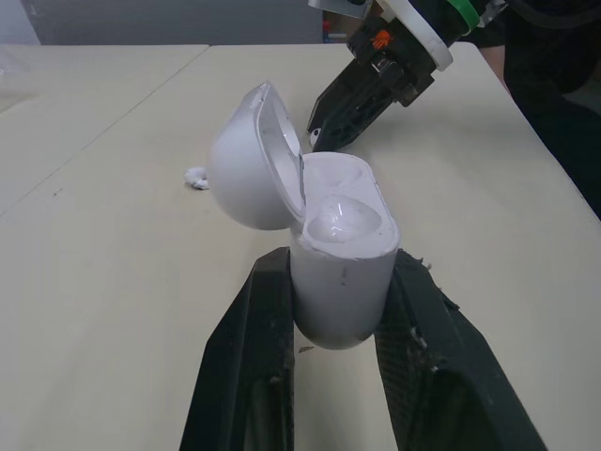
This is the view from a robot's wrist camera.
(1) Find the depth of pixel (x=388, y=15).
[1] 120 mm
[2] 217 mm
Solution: 2
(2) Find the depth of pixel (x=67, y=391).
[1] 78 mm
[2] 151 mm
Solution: 2
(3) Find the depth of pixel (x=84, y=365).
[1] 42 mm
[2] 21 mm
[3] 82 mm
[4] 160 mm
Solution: 4
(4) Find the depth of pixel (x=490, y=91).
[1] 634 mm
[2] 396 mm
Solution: 2
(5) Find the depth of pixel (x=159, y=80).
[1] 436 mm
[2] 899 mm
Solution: 1
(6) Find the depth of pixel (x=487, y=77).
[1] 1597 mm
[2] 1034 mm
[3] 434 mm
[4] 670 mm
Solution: 3
